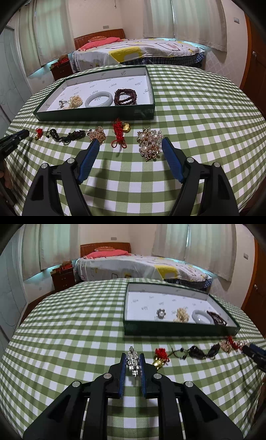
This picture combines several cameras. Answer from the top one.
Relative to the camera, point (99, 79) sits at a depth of 0.345 m.
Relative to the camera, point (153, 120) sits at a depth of 0.178 m.
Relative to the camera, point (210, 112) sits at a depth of 0.172 m.
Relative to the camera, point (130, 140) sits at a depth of 0.155 m.
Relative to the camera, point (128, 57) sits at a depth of 0.553 m.
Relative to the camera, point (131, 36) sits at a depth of 2.077 m.
